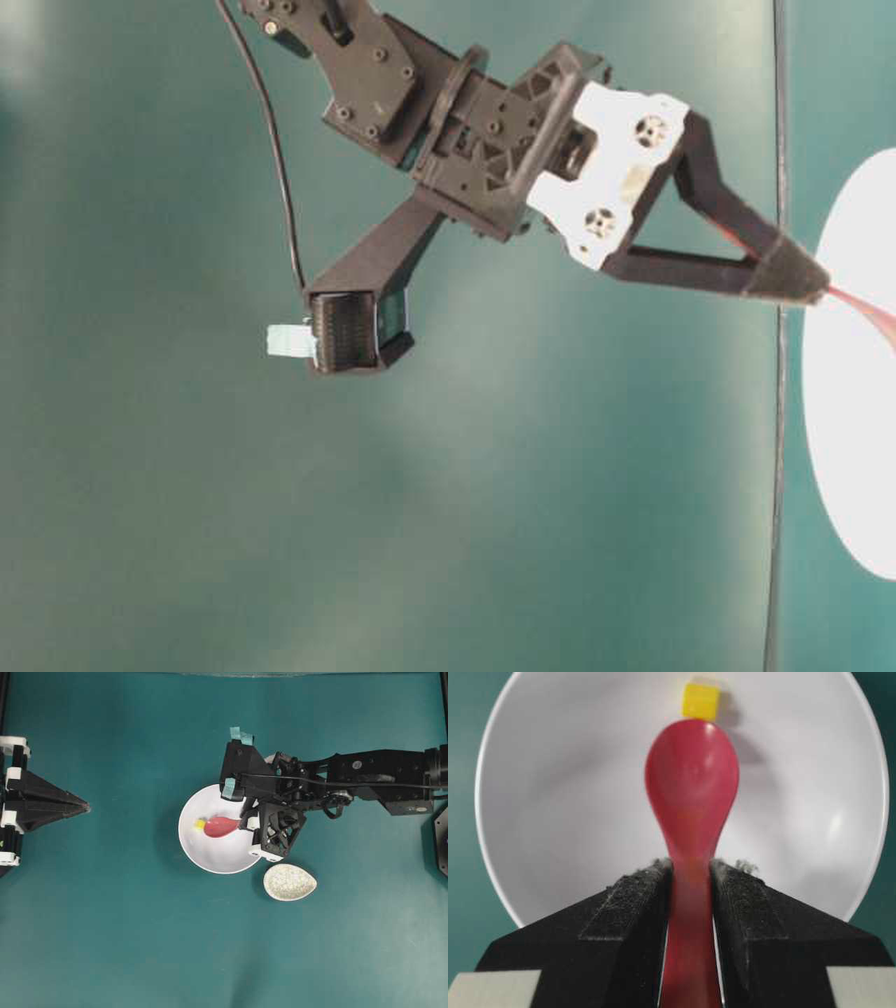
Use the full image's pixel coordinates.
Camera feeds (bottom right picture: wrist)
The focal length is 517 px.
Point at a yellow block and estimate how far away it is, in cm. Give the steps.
Position in the image: (701, 701)
Edges: (683, 698), (719, 704)
Apparent span = √((719 − 683)² + (704 − 698)²) = 36 px
True span ≈ 1.5 cm
Depth = focal length × true span / apparent span = 517 × 1.5 / 36 = 21.5 cm
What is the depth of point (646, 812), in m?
0.24
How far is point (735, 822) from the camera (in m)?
0.24
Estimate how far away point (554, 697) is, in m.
0.21
